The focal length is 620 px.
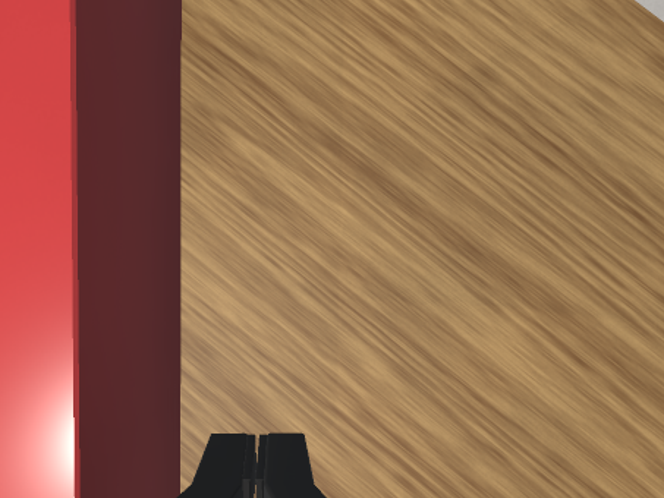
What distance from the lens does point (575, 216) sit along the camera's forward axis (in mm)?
183

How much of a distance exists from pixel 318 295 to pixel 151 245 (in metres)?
0.052

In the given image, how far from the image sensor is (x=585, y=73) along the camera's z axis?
18.2 cm

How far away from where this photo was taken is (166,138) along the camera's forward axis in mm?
176

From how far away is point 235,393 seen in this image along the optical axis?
0.628ft

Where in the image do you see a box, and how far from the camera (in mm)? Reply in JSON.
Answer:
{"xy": [0, 251], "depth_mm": 123}

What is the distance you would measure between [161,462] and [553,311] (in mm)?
121

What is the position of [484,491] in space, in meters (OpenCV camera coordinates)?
(0.045, 0.073, 0.187)

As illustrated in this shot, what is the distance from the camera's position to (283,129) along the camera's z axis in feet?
0.616

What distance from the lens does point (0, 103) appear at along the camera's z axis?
0.400 feet

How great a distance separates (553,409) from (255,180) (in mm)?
111

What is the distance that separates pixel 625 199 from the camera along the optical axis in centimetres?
18.2

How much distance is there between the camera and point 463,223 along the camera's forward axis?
0.185 m

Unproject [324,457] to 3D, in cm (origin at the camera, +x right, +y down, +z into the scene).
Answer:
(-0.2, 6.4, 19.0)
